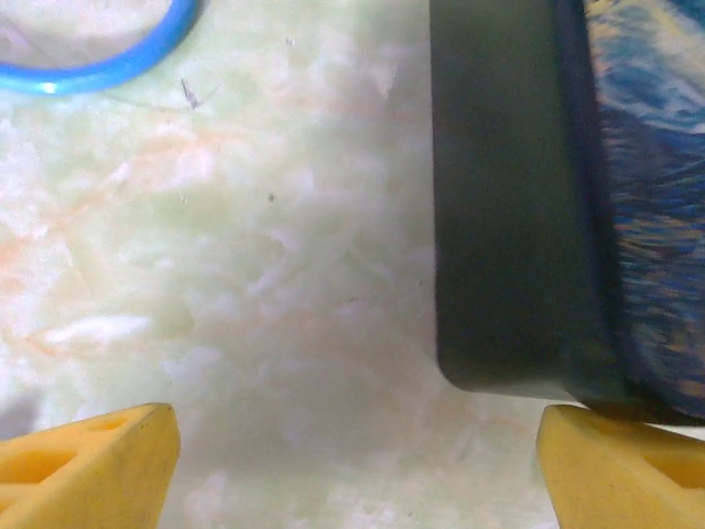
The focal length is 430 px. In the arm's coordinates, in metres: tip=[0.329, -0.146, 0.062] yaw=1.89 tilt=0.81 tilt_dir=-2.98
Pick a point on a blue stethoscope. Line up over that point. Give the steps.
Blue stethoscope: at (99, 76)
Where the gripper would land: (333, 397)
Error right in the picture ≈ -0.086 m
Error up in the picture ≈ 0.106 m
Picture right, in the arm's axes = (cos(yaw), sin(yaw)) = (cos(1.89), sin(1.89)) = (-0.314, 0.949)
Picture up, in the arm's axes = (-sin(yaw), cos(yaw)) = (-0.949, -0.314)
Move = error right * picture right + error up * picture up = -0.086 * (-0.314, 0.949) + 0.106 * (-0.949, -0.314) = (-0.074, -0.115) m
New position = tip + move = (0.329, -0.146) + (-0.074, -0.115) = (0.255, -0.261) m
Length of the move = sqrt((-0.074)^2 + (-0.115)^2) = 0.137 m
Lined up to begin with (within 0.02 m)? 0.137 >= 0.02, so no
